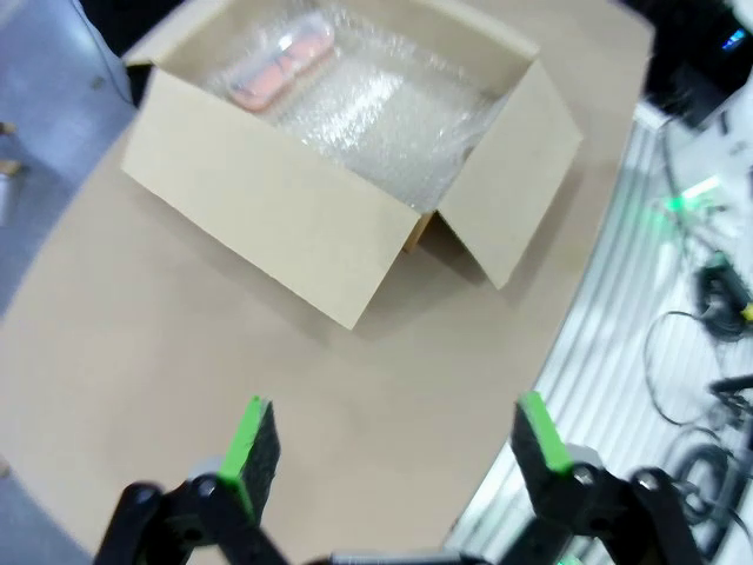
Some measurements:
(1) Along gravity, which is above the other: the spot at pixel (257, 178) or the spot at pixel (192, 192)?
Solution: The spot at pixel (257, 178).
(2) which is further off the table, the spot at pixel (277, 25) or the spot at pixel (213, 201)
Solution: The spot at pixel (213, 201).
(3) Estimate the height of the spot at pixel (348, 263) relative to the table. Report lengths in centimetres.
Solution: ~6.2 centimetres.
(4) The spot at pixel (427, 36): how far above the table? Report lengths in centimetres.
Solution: ~4.4 centimetres.
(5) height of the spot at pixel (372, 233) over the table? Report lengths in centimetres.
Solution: ~8.1 centimetres.
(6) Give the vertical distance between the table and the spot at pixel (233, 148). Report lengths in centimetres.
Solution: ~7.9 centimetres.
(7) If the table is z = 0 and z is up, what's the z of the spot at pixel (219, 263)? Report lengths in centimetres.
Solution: ~0.0 centimetres.
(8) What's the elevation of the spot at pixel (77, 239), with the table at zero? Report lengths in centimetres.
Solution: ~0.0 centimetres.
